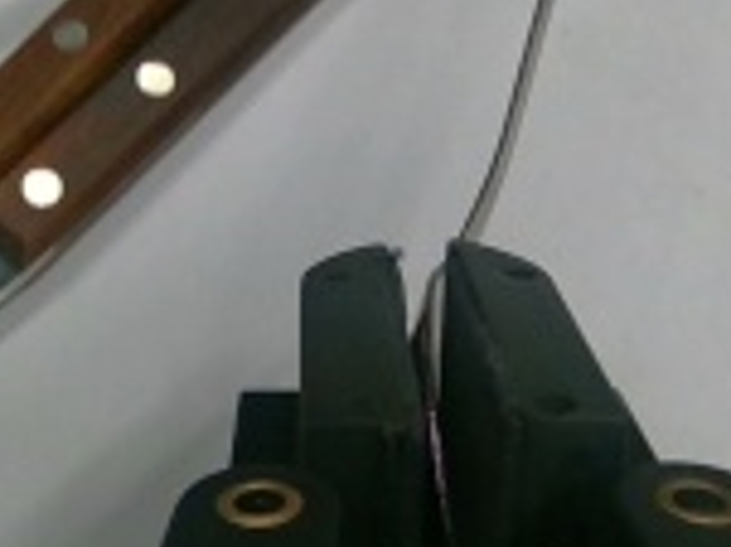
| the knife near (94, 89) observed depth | 17 centimeters |
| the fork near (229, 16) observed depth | 18 centimeters |
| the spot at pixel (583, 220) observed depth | 18 centimeters |
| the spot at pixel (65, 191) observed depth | 16 centimeters |
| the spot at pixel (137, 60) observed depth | 17 centimeters |
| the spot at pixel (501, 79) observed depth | 19 centimeters |
